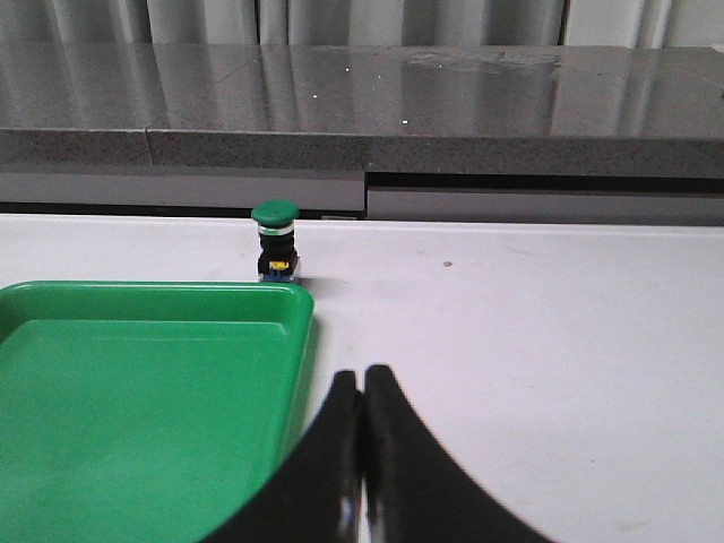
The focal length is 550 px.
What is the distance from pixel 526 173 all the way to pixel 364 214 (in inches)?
6.92

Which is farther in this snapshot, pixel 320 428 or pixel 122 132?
pixel 122 132

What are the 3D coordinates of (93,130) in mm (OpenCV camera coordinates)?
(-289, -137, 592)

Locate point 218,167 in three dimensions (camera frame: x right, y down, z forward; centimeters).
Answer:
(-15.7, -9.7, 59.0)

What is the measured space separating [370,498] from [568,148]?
0.515 m

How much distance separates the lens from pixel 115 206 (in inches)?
25.17

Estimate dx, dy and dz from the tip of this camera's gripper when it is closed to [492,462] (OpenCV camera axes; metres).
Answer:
(0.072, 0.085, 0.204)

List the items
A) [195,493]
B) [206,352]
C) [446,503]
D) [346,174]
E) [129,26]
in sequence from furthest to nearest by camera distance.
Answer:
[129,26]
[346,174]
[206,352]
[195,493]
[446,503]

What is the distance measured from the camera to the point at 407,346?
41.4 centimetres

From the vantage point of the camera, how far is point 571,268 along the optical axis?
1.673 ft

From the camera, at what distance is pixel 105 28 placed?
1.123 m

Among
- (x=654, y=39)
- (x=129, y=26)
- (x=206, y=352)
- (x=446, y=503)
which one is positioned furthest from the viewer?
(x=129, y=26)

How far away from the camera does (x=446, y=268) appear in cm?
51.2

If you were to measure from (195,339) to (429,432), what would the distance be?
364mm

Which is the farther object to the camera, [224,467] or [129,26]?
[129,26]

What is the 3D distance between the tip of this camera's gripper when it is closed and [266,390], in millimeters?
271

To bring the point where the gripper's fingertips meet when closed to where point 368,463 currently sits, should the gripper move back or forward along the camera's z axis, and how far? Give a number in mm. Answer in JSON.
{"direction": "back", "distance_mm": 24}

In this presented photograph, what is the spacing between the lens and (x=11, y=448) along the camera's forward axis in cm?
33.3

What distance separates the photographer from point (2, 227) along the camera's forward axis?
2.007ft

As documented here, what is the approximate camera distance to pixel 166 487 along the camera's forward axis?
30.7 centimetres

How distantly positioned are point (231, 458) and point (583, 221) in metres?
0.443

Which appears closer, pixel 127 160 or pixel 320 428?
pixel 320 428

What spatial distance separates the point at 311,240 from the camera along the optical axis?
568 mm

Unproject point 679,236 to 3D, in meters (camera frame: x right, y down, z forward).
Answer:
(0.312, -0.023, 0.557)

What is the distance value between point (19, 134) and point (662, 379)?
656 mm

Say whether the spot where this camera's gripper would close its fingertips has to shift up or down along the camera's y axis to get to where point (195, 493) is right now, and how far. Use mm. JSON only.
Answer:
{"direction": "down", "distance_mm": 95}

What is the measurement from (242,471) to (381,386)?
245mm
